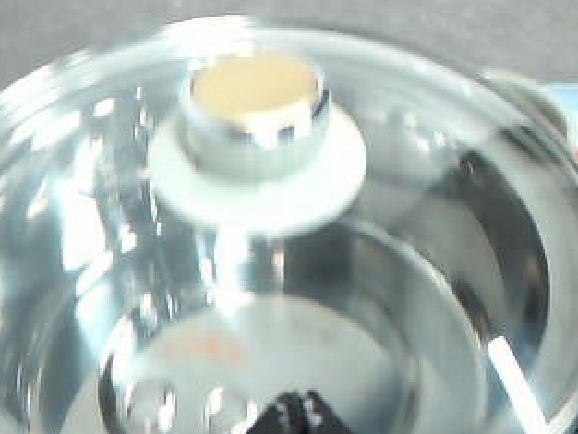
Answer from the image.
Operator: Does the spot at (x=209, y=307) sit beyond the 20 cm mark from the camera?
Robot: Yep.
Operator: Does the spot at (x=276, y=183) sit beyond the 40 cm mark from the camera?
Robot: Nope.
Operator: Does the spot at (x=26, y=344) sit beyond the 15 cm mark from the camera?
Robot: Yep.
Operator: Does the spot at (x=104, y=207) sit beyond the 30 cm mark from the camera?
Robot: Yep.
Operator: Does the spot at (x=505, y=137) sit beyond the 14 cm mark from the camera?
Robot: Yep.
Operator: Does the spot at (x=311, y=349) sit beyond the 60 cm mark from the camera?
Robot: Nope.
